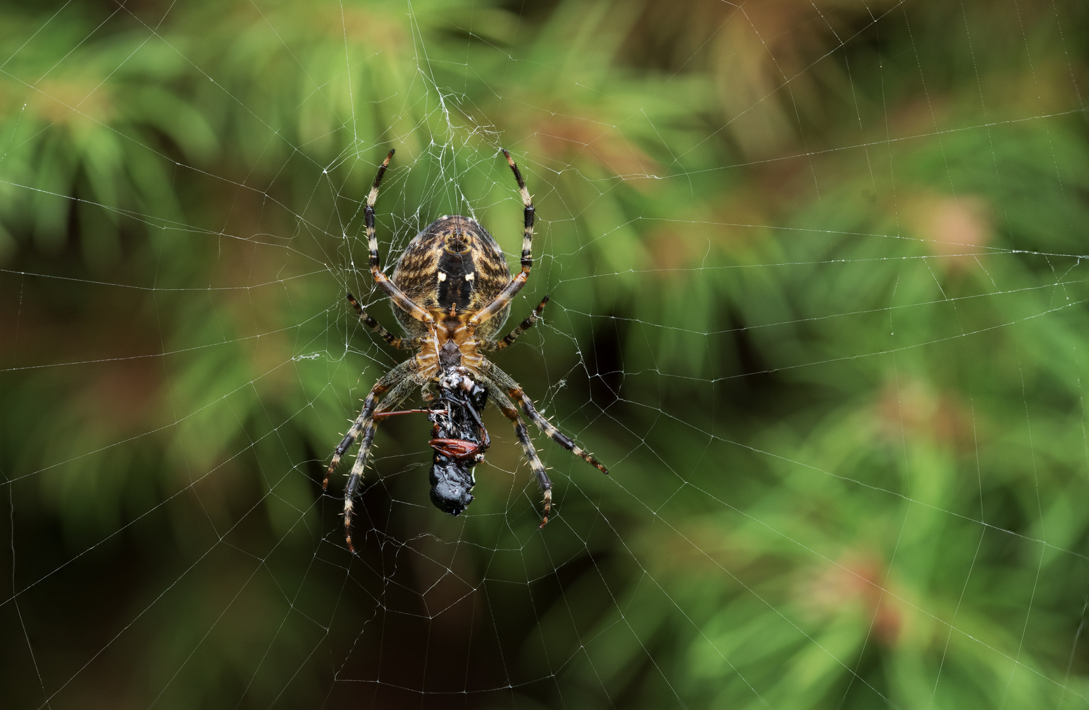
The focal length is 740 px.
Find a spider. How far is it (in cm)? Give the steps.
Location: (449, 352)
Opposite edges: (449, 512), (504, 149)
Size in pixels = √((504 - 449)² + (512 - 149)²) = 367 px
True size ≈ 2.7 cm
Distance = focal length × true size / size in pixels = 740 × 2.7 / 367 = 5.4 cm
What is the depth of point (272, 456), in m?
0.054
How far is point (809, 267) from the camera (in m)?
0.054
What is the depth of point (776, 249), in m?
0.053
